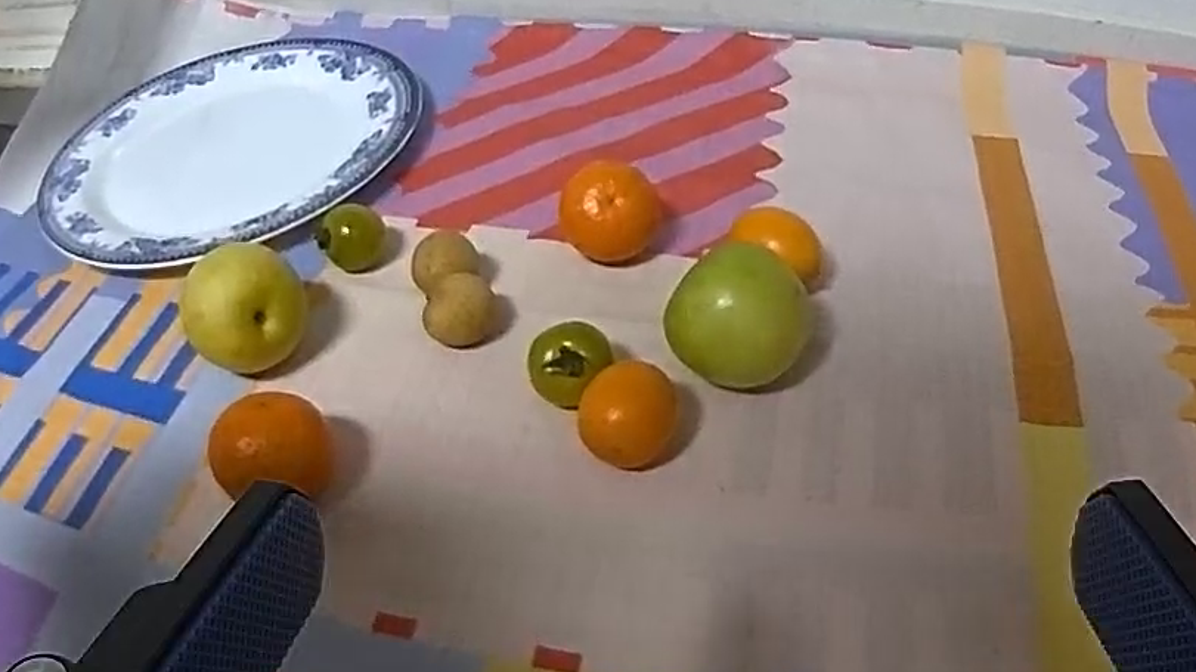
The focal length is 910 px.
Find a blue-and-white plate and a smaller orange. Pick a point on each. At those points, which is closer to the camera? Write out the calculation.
Blue-and-white plate: at (245, 141), depth ≈ 45.1 cm
Smaller orange: at (631, 400), depth ≈ 28.1 cm
Comparison: 28.1 < 45.1
Closer to the camera: smaller orange
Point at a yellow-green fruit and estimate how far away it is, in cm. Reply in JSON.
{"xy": [443, 254], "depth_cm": 34.4}
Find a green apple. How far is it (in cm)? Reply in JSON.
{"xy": [245, 302], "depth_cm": 29.7}
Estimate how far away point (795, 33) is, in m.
0.52
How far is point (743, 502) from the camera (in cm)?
27.8
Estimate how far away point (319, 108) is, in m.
0.47
